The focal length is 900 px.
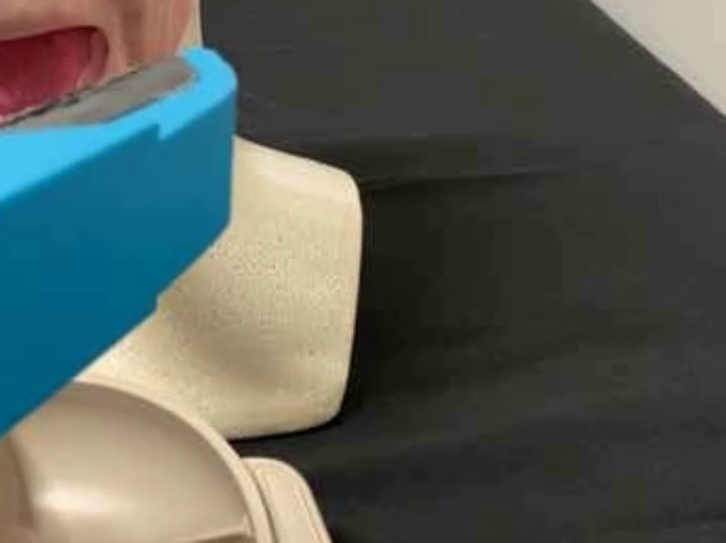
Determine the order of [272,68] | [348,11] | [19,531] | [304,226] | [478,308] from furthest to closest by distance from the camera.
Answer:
[348,11] > [272,68] > [478,308] > [304,226] > [19,531]

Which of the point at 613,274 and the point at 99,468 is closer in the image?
the point at 99,468

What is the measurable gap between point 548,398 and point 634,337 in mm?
58

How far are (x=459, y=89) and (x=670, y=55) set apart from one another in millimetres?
146

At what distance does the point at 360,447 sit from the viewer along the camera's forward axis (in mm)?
360

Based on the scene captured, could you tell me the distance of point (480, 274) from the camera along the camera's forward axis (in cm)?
45.0

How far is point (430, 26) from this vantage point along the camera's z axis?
0.72 m

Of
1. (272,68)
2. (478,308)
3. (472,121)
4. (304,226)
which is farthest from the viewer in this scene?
(272,68)

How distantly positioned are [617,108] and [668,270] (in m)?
0.17

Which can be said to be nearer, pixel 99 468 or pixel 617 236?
pixel 99 468

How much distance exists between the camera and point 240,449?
0.36 metres

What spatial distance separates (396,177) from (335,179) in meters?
0.12

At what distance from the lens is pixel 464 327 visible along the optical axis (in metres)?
0.42

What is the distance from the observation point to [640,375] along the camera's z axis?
39.2 centimetres

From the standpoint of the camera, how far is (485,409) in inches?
14.82

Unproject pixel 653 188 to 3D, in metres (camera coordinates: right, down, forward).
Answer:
(0.158, -0.046, 0.510)

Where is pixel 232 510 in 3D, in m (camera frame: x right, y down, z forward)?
(-0.042, 0.076, 0.289)

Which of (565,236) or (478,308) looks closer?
(478,308)

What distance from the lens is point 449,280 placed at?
1.461 feet

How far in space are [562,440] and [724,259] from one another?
15.3cm

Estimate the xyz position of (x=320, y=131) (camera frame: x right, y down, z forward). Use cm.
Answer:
(-2.7, -9.1, 57.6)

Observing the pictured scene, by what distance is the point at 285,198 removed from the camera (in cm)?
38.2
